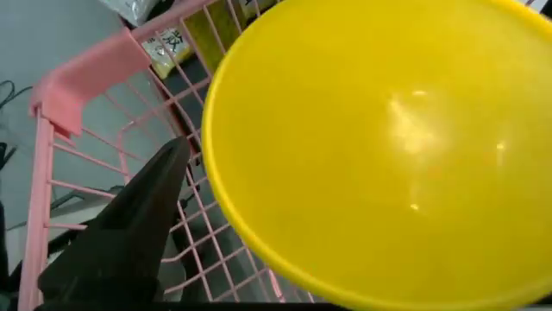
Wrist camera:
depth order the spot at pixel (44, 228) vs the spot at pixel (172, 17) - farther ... spot at pixel (172, 17)
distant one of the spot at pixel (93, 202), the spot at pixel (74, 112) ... spot at pixel (93, 202)
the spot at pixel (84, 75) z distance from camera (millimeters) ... 197
